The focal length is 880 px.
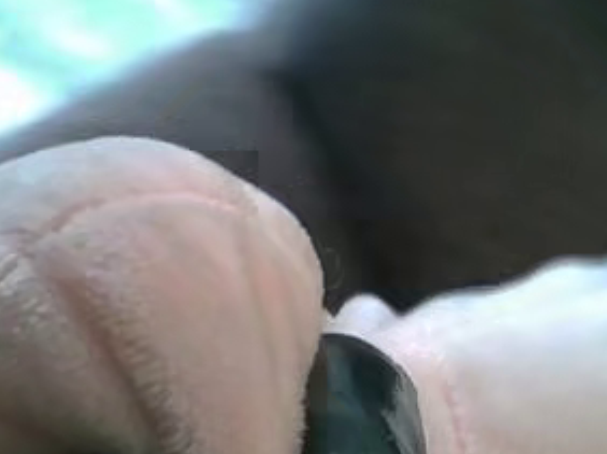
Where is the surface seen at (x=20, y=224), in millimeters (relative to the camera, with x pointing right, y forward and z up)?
(-22, 66, 0)

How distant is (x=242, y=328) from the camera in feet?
0.219

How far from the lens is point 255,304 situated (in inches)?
2.73

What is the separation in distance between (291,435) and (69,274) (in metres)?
0.021

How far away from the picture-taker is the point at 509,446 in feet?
0.349

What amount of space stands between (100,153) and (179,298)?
0.057ft

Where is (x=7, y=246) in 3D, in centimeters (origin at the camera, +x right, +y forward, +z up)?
(-2.3, 6.5, -0.1)

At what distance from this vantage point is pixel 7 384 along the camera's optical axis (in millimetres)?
63

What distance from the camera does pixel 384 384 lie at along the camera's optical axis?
8.0 centimetres

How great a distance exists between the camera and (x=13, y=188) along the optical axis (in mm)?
70

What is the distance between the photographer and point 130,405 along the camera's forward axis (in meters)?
0.061

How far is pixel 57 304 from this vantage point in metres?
0.061

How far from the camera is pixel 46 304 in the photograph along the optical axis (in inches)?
2.42

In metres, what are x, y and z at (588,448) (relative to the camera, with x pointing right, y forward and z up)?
(0.034, 0.110, -0.027)
